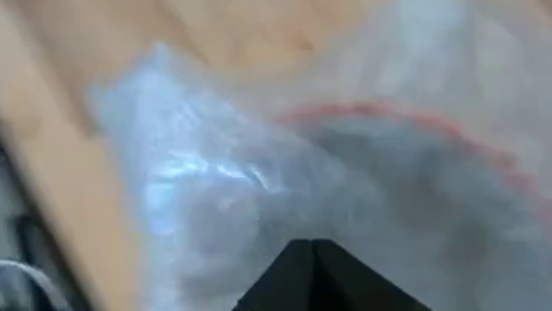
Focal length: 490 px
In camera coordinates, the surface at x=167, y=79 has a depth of 25.2 cm.
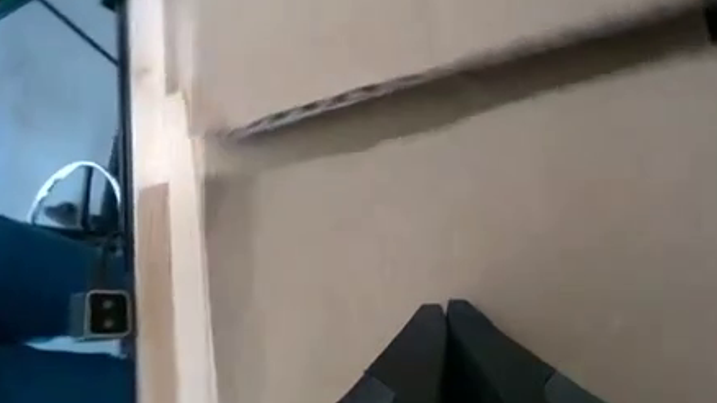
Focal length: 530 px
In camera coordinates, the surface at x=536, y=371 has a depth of 7.1 cm.
